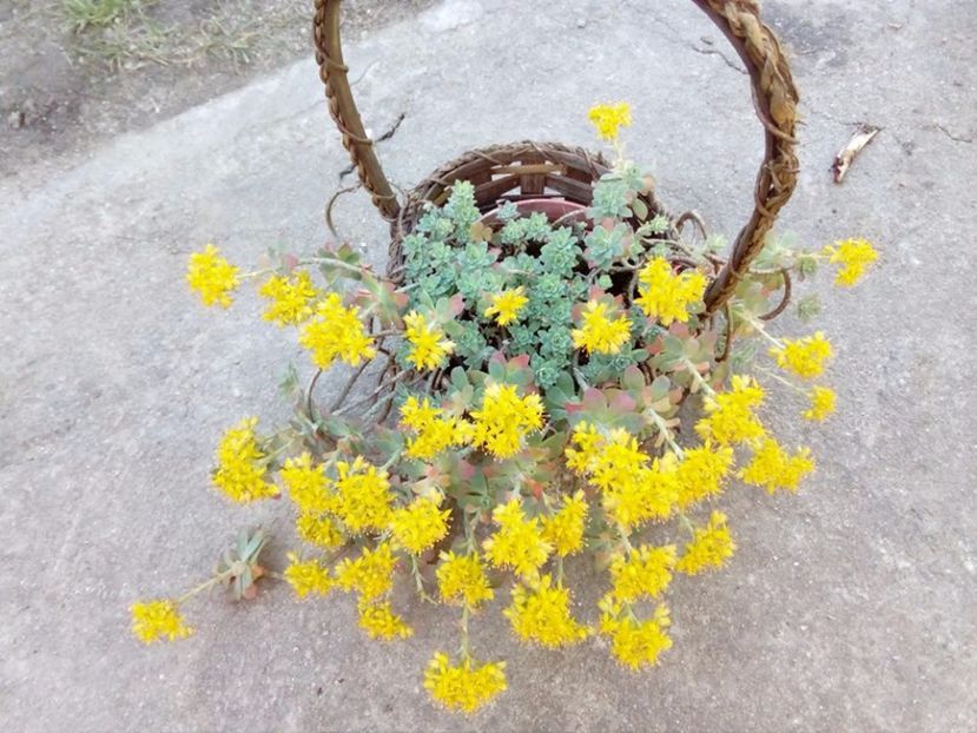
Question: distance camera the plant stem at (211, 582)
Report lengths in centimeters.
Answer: 56.3 centimeters from the camera.

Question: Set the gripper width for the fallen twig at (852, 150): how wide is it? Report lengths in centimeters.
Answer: Best guess: 0.9 centimeters.

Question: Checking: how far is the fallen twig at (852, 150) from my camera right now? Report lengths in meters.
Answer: Around 0.731 meters.

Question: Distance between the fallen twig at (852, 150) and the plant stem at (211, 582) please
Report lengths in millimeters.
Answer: It's about 476 millimeters.

